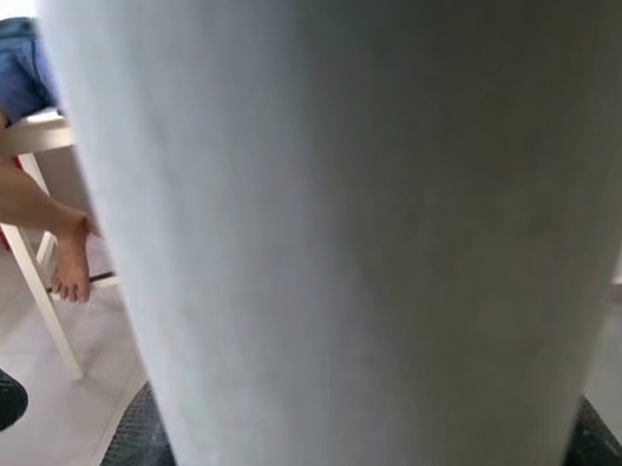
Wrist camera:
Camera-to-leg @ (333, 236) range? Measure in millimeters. It's 62 mm away.
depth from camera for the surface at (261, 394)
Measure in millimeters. I'd estimate 66 mm.
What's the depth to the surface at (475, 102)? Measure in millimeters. Estimated at 58 mm.
